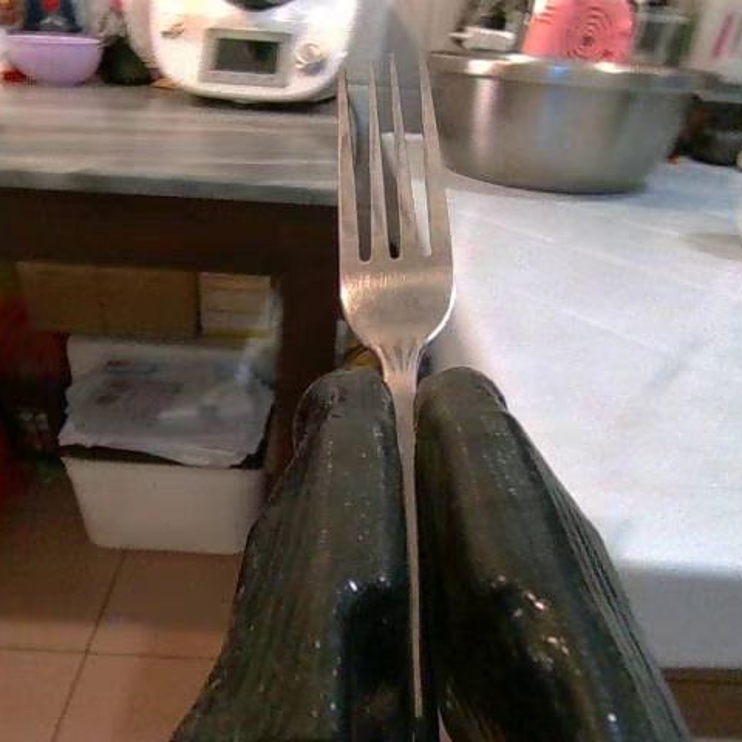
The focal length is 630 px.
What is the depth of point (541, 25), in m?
0.73
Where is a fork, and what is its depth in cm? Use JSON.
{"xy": [396, 297], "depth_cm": 12.0}
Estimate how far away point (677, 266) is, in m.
0.40
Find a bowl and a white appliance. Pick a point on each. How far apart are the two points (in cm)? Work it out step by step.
Bowl: pixel (48, 57), depth ≈ 92.8 cm
White appliance: pixel (234, 50), depth ≈ 85.4 cm
Gap across the image ≈ 28.7 cm
Depth gap = 92.8 − 85.4 = 7.4 cm
Distance = √(gap across the image² + depth gap²) = √(28.7² + 7.4²) = 29.6 cm
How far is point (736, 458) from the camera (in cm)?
21.9
